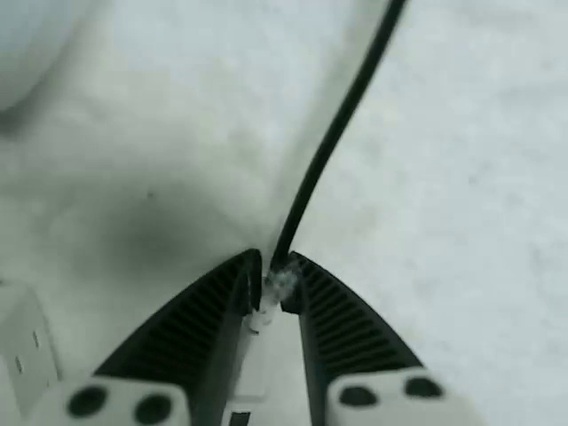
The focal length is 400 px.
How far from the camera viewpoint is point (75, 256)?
12.1 cm

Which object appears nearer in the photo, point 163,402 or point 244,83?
point 163,402

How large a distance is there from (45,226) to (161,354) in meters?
0.058

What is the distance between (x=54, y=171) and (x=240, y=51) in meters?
0.060

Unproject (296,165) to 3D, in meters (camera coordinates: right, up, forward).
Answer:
(0.001, 0.013, 0.108)

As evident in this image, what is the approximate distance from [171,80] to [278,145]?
0.099 feet

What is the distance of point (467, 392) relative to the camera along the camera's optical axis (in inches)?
6.11

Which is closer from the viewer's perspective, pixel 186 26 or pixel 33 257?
pixel 186 26

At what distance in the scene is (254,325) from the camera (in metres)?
0.135

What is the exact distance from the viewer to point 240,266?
0.116m

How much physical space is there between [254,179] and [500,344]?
0.107 m

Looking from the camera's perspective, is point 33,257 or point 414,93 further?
point 33,257

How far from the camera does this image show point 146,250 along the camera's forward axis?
121mm

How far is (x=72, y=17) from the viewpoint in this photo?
3.37 inches

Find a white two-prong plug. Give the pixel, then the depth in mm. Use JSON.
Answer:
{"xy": [264, 312], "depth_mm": 129}

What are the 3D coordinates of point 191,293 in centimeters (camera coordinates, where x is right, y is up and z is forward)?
(-2.7, -2.1, 10.5)

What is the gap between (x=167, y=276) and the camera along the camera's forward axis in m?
0.126

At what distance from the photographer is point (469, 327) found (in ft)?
0.456
